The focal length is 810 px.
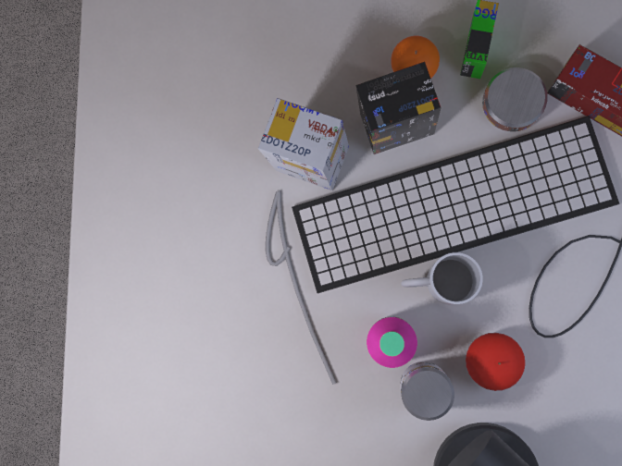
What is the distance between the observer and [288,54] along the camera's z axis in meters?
1.204

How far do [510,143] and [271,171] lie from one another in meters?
0.341

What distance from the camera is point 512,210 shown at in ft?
3.733

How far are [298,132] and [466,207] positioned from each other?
27.8 centimetres

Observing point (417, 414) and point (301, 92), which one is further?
point (301, 92)

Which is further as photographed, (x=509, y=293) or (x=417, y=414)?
(x=509, y=293)

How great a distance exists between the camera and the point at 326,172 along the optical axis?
1.043 metres

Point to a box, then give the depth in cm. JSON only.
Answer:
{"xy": [609, 94], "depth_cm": 108.7}

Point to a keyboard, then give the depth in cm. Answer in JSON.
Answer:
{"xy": [454, 204], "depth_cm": 114.6}

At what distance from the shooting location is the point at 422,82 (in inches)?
40.17

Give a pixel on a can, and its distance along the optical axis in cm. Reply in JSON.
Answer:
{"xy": [515, 99], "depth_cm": 113.1}

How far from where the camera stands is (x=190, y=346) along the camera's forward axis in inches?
46.38

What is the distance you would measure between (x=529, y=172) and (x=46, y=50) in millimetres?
1243

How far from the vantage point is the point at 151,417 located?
3.851 feet

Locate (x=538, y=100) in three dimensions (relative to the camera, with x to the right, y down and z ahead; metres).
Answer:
(0.312, -0.183, 1.127)

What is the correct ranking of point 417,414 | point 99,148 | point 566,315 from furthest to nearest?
1. point 99,148
2. point 566,315
3. point 417,414

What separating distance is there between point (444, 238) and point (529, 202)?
126mm

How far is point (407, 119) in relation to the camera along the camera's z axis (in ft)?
3.355

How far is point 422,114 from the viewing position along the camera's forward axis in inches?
40.10

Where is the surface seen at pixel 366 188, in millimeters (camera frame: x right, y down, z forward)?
(78, -64, 1160)
